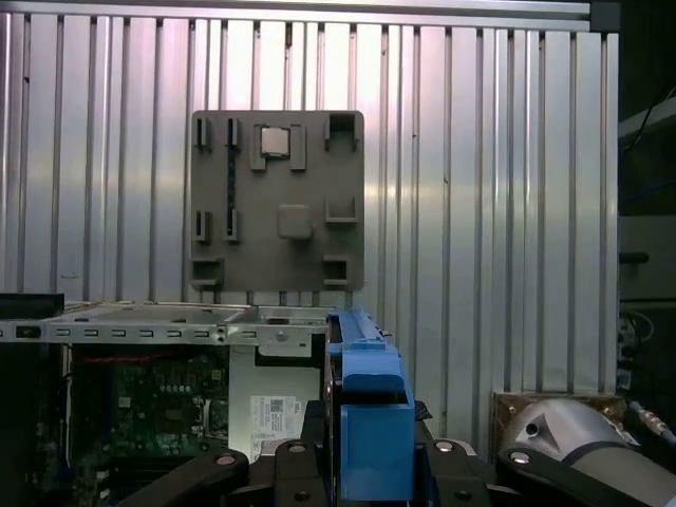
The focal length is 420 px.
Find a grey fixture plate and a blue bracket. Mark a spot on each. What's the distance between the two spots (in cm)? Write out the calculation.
Grey fixture plate: pixel (278, 174), depth ≈ 50.5 cm
Blue bracket: pixel (376, 430), depth ≈ 11.6 cm
Gap across the image ≈ 16.8 cm
Depth gap = 50.5 − 11.6 = 38.9 cm
Total distance = √(gap across the image² + depth gap²) = √(16.8² + 38.9²) = 42.4 cm
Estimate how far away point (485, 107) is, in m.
0.52
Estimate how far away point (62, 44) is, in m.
0.51
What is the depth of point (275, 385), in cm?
35.1
